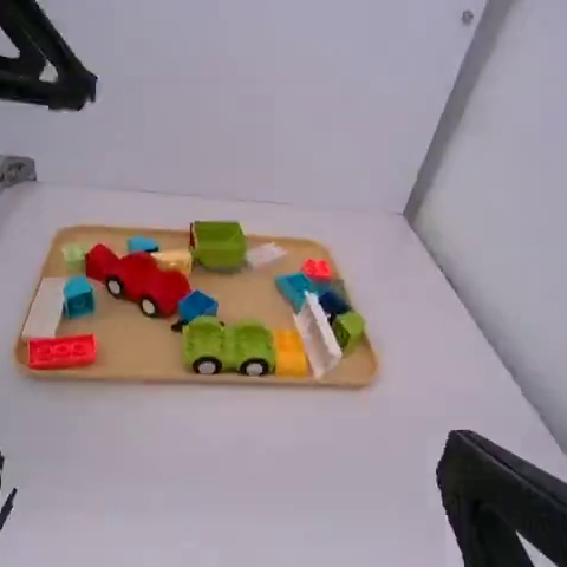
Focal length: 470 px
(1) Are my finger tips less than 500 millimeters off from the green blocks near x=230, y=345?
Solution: yep
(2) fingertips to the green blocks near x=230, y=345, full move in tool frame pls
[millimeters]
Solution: Move the gripper 9 millimeters to the right, 186 millimeters down and 331 millimeters forward.
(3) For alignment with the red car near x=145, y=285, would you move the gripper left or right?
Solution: Left, no doubt.
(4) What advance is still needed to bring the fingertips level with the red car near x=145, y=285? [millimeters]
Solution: 400 millimeters or so.
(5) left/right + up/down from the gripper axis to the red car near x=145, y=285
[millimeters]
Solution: In the end effector's frame, pointing the fingers straight at the red car near x=145, y=285 calls for a shift of 86 millimeters to the left and 151 millimeters down.
